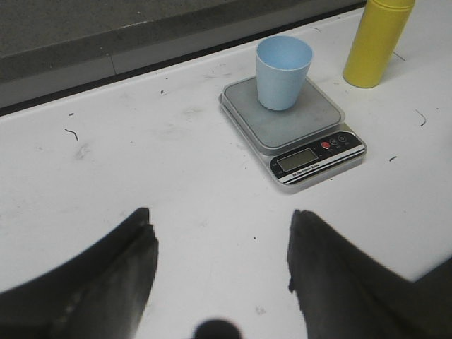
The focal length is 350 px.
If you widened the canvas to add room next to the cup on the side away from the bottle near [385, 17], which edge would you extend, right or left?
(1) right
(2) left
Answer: 2
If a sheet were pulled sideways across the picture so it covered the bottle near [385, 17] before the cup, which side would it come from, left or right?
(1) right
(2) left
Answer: 1
